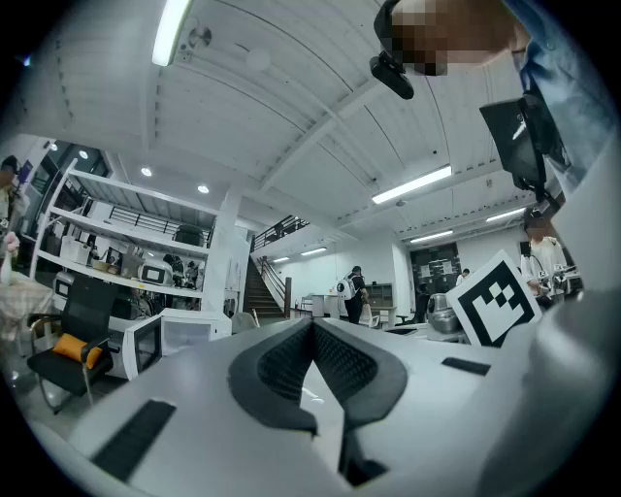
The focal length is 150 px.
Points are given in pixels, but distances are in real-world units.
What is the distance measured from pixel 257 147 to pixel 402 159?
206.0 centimetres

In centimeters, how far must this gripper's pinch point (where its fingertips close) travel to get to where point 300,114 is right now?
195.9

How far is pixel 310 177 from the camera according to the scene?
2286mm

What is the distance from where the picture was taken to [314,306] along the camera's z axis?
15.215 ft

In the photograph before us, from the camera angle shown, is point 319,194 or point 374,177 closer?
point 374,177

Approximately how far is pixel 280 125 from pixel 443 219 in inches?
179.33

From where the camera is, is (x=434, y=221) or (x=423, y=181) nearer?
(x=423, y=181)

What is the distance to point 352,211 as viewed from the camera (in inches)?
126.46

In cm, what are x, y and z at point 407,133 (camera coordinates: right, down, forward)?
(120.5, -143.9, 135.0)

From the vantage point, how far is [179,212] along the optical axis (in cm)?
131.8

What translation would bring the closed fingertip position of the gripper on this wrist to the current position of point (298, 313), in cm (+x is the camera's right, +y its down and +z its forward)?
(-43.6, 224.9, 485.9)

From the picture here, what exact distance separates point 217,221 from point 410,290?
6.00 m

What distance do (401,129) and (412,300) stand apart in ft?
17.82

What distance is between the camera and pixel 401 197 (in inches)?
93.76

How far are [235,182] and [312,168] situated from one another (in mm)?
1237

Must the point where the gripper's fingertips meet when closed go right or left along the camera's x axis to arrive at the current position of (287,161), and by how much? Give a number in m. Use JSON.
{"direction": "left", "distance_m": 0.308}

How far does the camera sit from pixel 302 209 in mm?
2926

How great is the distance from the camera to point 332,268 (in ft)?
15.68

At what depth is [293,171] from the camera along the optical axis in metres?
2.16

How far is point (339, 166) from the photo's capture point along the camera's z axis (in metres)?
2.03

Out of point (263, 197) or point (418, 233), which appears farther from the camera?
point (418, 233)

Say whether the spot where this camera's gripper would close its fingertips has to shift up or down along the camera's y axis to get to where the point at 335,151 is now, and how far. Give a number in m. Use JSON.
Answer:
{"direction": "up", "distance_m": 1.377}

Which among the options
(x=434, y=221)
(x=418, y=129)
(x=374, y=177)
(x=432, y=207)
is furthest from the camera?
(x=434, y=221)

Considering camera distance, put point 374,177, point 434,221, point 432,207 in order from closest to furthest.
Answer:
point 374,177, point 432,207, point 434,221

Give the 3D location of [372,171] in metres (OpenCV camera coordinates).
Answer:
(0.973, -1.222, 2.058)

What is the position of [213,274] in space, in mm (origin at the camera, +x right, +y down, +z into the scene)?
(-1181, 314, 1597)

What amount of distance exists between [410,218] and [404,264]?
163.0 cm
